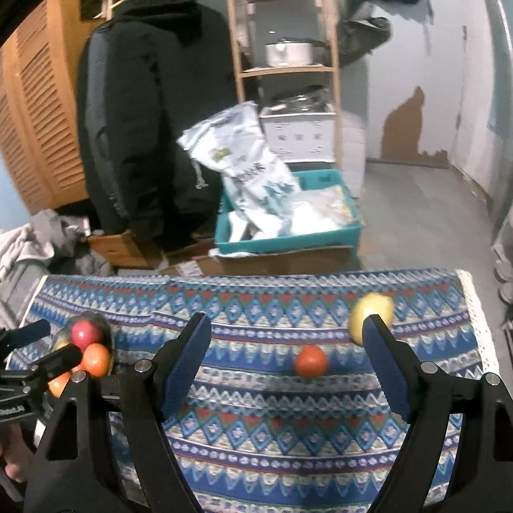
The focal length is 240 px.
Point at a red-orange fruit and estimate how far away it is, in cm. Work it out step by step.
Pixel: (311, 361)
Edges: (294, 361), (328, 361)
Size in the image = 328 - 294 = 34 px
True size: about 4.6 cm
Distance = focal length * true size / size in the image = 240 * 4.6 / 34 = 32.5 cm
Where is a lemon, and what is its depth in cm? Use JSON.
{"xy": [375, 304], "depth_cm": 32.5}
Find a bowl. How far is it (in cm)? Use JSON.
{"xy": [107, 336], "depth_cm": 35.3}
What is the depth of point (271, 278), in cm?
42.8
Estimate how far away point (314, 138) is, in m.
0.674
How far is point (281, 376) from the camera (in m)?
0.334
